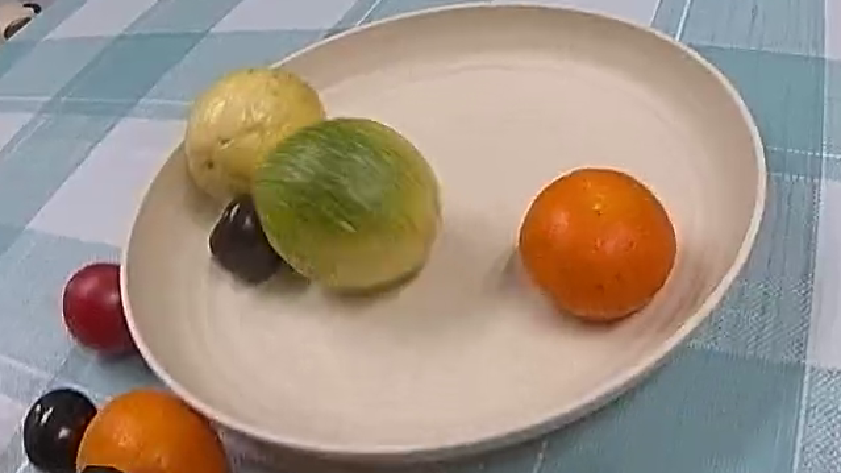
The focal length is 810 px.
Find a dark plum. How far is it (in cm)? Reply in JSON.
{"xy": [242, 244], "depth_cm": 24.2}
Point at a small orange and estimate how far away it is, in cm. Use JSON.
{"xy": [598, 244], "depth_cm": 20.1}
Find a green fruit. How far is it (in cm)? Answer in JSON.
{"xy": [350, 207], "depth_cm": 21.3}
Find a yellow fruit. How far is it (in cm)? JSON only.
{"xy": [252, 128], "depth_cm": 24.4}
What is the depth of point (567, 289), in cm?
20.8
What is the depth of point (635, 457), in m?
0.190
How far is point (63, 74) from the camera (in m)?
0.406
